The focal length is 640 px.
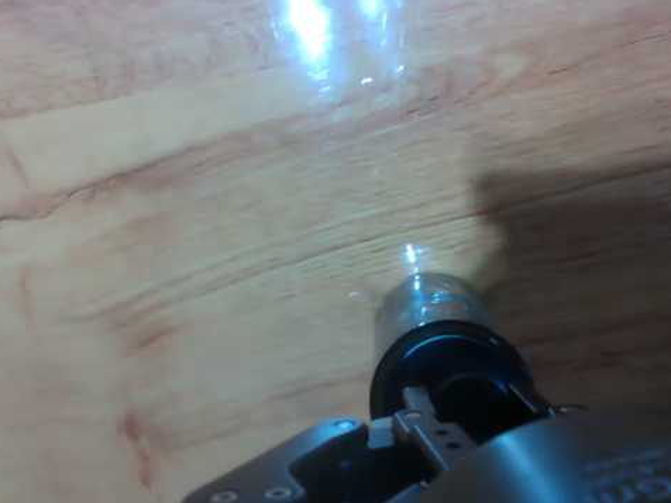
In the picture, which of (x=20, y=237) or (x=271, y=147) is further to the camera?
(x=20, y=237)

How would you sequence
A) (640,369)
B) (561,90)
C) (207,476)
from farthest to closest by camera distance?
(207,476)
(640,369)
(561,90)

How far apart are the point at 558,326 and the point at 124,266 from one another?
24.7cm

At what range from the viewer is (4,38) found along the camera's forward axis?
34.3 centimetres

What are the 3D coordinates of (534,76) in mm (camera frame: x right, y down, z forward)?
(101, -89, 321)

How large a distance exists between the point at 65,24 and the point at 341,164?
0.160 metres

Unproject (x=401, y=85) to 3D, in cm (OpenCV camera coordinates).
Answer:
(3.4, -8.6, 32.9)

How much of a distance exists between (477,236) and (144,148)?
18.6 centimetres

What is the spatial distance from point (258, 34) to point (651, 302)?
254 millimetres

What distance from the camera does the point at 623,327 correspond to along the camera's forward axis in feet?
1.142

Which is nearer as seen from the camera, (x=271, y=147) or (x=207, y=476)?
(x=271, y=147)

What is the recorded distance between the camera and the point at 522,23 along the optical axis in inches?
12.44

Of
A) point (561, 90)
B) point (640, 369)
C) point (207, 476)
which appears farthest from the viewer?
point (207, 476)

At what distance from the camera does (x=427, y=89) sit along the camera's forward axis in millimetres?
328

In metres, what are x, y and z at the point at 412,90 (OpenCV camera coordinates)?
(0.040, -0.083, 0.329)

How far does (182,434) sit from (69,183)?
161 mm

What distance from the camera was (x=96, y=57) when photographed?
0.340m

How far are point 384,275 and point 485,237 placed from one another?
0.195ft

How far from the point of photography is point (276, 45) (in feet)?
1.082

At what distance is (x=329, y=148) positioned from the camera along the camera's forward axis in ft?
1.116

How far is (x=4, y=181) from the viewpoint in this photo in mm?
362

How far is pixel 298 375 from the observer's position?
14.75 inches

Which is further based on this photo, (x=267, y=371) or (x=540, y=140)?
(x=267, y=371)
